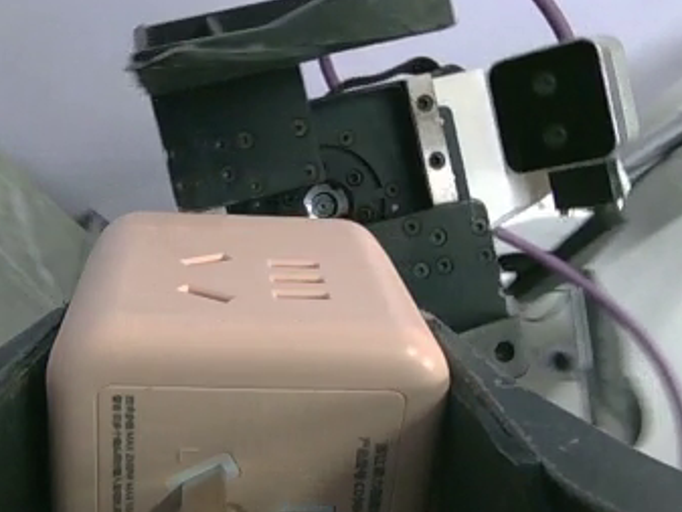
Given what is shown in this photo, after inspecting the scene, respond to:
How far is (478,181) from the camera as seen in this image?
0.287m

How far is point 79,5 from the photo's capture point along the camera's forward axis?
0.669 m

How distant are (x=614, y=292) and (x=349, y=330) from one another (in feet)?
3.351

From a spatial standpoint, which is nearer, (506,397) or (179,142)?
(506,397)

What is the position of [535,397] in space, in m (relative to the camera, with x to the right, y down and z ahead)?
(0.025, 0.018, 0.104)

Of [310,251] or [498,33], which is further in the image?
[498,33]

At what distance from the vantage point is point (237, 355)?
4.13 inches

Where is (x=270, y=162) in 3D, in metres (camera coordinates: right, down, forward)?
(-0.023, -0.031, 0.258)

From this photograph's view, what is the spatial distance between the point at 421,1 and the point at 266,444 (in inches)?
6.89

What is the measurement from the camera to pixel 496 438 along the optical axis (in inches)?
3.66

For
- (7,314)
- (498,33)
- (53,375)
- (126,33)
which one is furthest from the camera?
(498,33)

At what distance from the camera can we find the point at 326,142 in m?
0.276

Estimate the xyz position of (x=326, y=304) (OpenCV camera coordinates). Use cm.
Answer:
(-0.2, 0.7, 11.7)

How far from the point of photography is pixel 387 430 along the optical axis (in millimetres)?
111

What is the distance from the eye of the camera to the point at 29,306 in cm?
61.0

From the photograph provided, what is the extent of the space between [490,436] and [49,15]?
2.214 feet

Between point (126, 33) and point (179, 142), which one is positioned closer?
point (179, 142)

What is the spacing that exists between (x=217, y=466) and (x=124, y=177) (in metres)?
0.706

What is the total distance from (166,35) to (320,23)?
5.2 centimetres

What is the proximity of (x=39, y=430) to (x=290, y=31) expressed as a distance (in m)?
0.136

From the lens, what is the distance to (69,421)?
4.07 inches

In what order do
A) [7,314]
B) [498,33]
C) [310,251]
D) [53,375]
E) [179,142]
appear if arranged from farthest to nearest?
1. [498,33]
2. [7,314]
3. [179,142]
4. [310,251]
5. [53,375]

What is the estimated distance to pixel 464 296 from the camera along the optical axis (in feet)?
0.891
